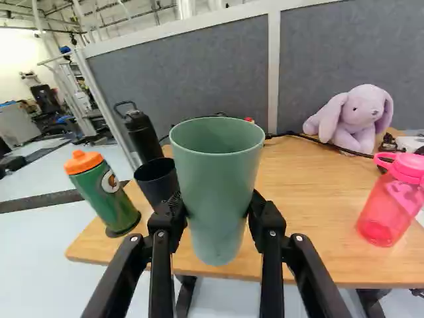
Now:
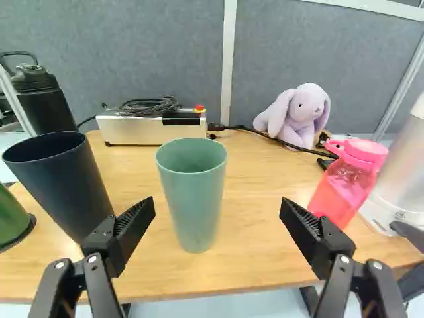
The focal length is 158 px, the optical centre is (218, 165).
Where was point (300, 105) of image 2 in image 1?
[354, 108]
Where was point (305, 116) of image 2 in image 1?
[360, 119]
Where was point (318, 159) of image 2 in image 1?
[377, 165]
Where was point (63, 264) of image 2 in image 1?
moved
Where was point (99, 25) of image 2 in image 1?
[167, 65]
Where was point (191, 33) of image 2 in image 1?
[239, 55]
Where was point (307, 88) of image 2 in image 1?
[361, 90]
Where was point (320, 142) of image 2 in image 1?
[383, 144]
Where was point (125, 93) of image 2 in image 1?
[187, 113]
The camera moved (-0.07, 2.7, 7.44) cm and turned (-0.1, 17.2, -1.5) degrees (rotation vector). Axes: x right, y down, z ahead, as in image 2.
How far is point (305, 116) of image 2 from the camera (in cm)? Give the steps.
Same point in image 1: (360, 119)
Lens distortion: small
Corrected for the turn = (360, 119) rotated by (0.1, -17.2, 1.5) degrees = (292, 130)
Disparity in y = 130 - 116 = 14 px
Pixels from centre = 130 - 165 = -35 px
Depth = (focal length × move down - pixels from centre × move ahead) / disparity = (158 × 2.7 - (-35) × 7.44) / 14 = (426.6 - (-260.4)) / 14 = 687 / 14 = 49.1 cm
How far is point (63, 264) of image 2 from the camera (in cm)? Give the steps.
Same point in image 1: it moved, so can't triangulate
Estimated depth ≈ 9.9 cm
